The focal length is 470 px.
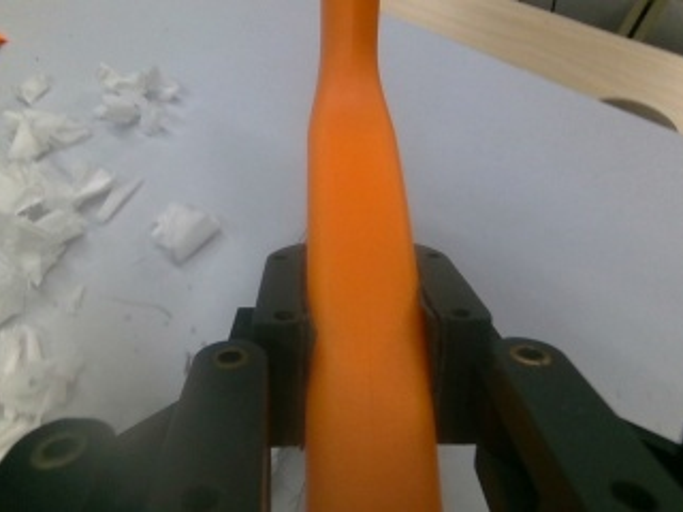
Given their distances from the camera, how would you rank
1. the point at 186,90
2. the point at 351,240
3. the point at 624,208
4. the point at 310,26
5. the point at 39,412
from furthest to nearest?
the point at 310,26, the point at 186,90, the point at 624,208, the point at 39,412, the point at 351,240

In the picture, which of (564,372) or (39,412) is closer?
(564,372)

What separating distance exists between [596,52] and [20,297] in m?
0.345

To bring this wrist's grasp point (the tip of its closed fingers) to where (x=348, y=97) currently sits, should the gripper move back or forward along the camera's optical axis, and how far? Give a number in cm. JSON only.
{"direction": "back", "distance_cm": 2.0}

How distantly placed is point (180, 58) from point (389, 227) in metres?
0.230

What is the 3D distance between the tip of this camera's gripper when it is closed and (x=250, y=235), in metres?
0.087

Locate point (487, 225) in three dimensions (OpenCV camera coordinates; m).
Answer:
(0.060, -0.013, 0.197)

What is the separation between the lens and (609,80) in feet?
0.940

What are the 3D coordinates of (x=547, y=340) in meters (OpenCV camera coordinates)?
(0.073, 0.030, 0.169)

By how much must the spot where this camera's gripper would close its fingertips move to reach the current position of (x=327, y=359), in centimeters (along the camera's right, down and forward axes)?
(-0.4, 1.1, -3.5)

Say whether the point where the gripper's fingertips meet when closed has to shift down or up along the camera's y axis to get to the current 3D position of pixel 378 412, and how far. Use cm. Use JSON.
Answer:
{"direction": "down", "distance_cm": 1.8}

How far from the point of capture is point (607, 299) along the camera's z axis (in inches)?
7.05

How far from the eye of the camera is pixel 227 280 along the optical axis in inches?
6.99

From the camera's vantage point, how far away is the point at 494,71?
10.03 inches

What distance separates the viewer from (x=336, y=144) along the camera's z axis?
0.284 feet

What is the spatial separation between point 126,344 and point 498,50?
0.278m

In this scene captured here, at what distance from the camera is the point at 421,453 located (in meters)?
0.071

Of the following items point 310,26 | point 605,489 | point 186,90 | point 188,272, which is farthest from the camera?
point 310,26

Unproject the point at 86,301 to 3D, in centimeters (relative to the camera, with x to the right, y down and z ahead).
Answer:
(-9.7, 1.7, 16.9)

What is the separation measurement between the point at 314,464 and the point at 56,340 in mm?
132

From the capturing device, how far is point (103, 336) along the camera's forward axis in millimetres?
162

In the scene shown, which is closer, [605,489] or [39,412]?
[605,489]

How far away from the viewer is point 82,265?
0.586 feet

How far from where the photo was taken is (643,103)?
27.5cm

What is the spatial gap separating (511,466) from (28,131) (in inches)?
9.98

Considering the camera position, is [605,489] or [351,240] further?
[351,240]

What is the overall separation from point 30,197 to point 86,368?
3.54 inches
